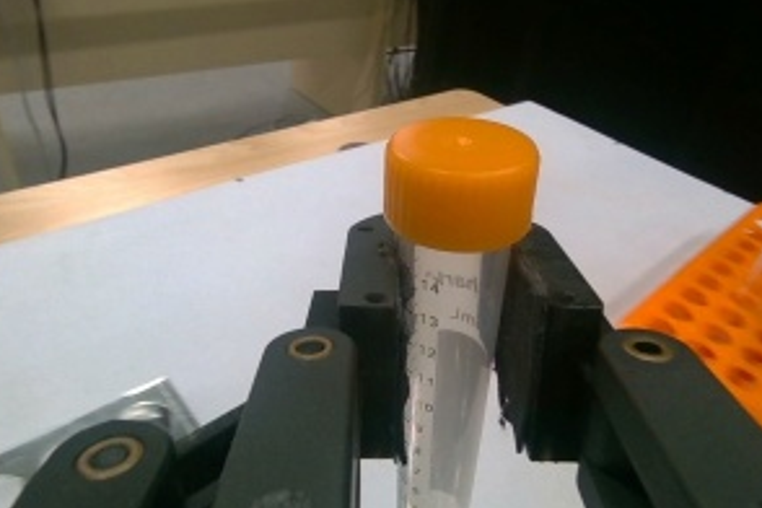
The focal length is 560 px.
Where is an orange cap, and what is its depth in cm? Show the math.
Position in the image: (460, 159)
Opposite edges: (387, 179), (535, 189)
Span in the image = √((535 - 387)² + (189 - 179)²) = 148 px
Actual span ≈ 2.2 cm
Depth = focal length × actual span / span in the image = 560 × 2.2 / 148 = 8.3 cm
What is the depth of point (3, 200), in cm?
44.4
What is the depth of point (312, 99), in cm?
228.6
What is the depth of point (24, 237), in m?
0.409
